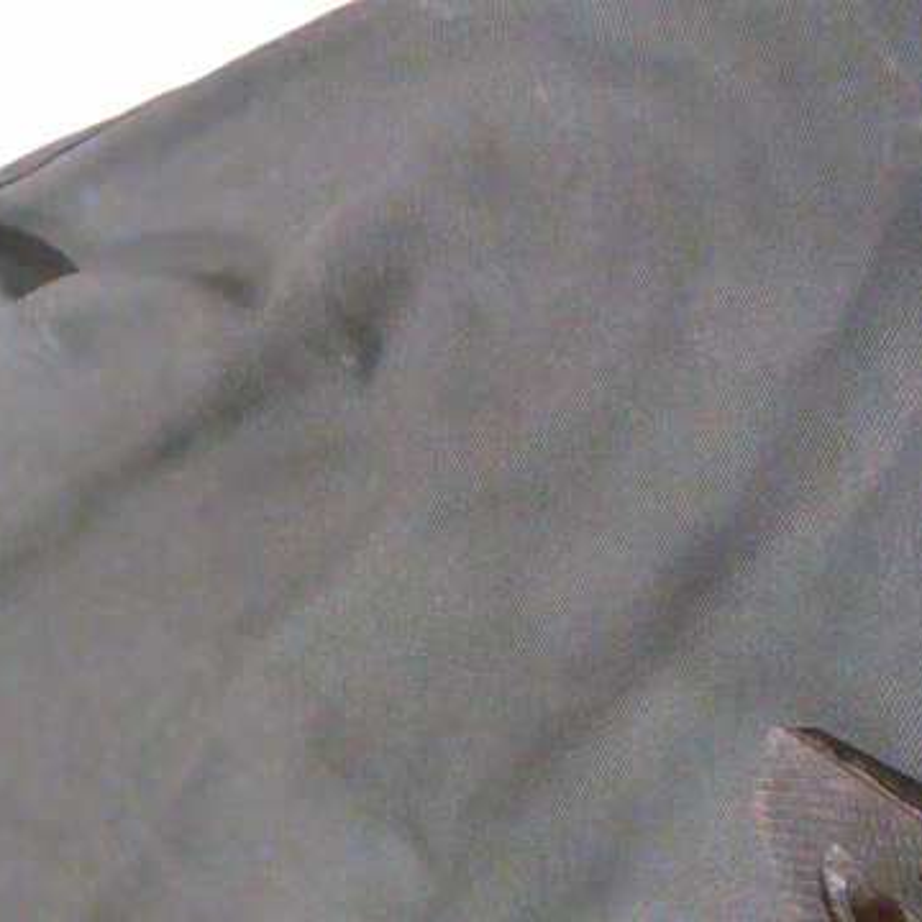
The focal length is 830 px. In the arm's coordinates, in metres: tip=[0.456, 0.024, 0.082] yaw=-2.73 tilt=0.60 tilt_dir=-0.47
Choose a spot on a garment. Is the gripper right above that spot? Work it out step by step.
Garment: pixel (531, 405)
Where the gripper would land: (547, 630)
Gap right in the picture: about -0.004 m
Gap up in the picture: about 0.049 m
Picture right, in the arm's axes = (cos(yaw), sin(yaw)) = (cos(-2.73), sin(-2.73)) = (-0.916, -0.400)
Picture up, in the arm's axes = (-sin(yaw), cos(yaw)) = (0.400, -0.916)
Move = gap right * picture right + gap up * picture up = -0.004 * (-0.916, -0.400) + 0.049 * (0.400, -0.916) = (0.023, -0.043) m
Target = tip + move = (0.456, 0.024) + (0.023, -0.043) = (0.479, -0.019) m
Length of the move = sqrt(0.023^2 + (-0.043)^2) = 0.049 m
Lined up (within 0.02 m)? 0.049 >= 0.02, so no
